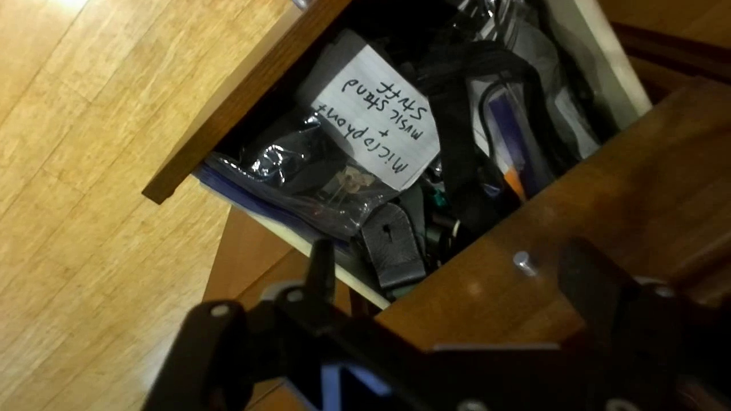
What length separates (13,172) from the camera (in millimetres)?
1250

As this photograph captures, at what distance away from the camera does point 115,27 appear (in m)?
1.085

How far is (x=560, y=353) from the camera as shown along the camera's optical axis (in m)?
0.097

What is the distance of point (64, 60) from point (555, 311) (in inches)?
52.28

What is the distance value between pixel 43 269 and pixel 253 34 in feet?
3.601

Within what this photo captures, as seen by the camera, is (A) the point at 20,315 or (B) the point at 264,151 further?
(A) the point at 20,315

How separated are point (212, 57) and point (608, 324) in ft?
4.021

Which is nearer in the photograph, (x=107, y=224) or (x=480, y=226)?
(x=480, y=226)

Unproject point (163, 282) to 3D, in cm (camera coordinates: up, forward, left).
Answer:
(-27.0, 152.8, 74.6)

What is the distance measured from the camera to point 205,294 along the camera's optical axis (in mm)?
772

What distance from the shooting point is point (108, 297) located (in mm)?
1538

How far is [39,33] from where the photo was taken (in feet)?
3.511

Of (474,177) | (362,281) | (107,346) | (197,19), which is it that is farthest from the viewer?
(107,346)

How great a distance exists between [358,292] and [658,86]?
31.8cm

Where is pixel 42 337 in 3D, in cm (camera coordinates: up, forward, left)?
(-49.4, 160.6, 124.5)

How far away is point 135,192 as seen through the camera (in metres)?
1.332

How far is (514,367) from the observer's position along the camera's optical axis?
0.091m

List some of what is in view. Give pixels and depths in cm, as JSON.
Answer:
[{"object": "white label", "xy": [371, 115], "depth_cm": 33.9}]
